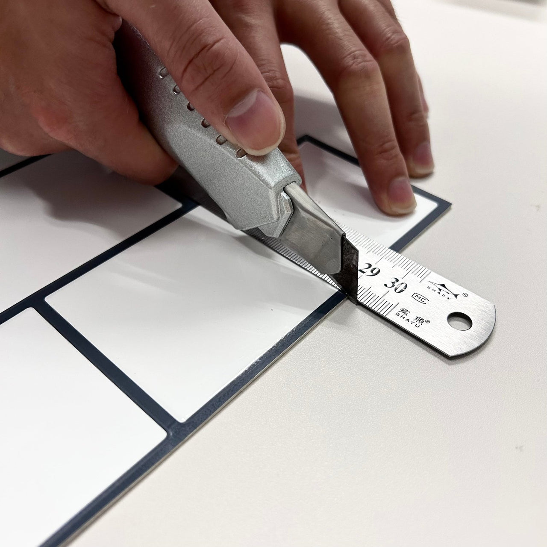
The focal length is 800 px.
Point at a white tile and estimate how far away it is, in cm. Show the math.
Location: (189, 308)
Endpoints: (72, 324), (330, 286)
Span in the image = √((330 - 72)² + (324 - 286)²) = 261 px
True span ≈ 8.3 cm
Depth = focal length × true span / span in the image = 800 × 8.3 / 261 = 25.4 cm
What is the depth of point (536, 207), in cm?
29.7
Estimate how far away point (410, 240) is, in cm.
28.2
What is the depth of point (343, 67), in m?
0.308
